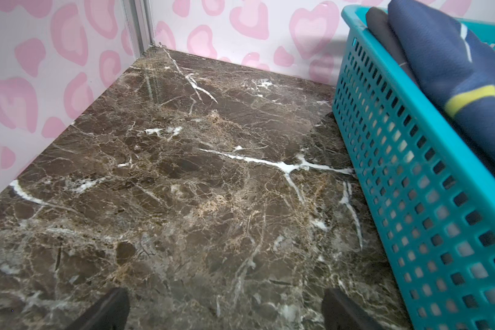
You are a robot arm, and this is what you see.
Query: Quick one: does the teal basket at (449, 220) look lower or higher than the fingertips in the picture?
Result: Higher.
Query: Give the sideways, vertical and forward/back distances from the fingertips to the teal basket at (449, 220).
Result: Right 127 mm, up 18 mm, forward 32 mm.
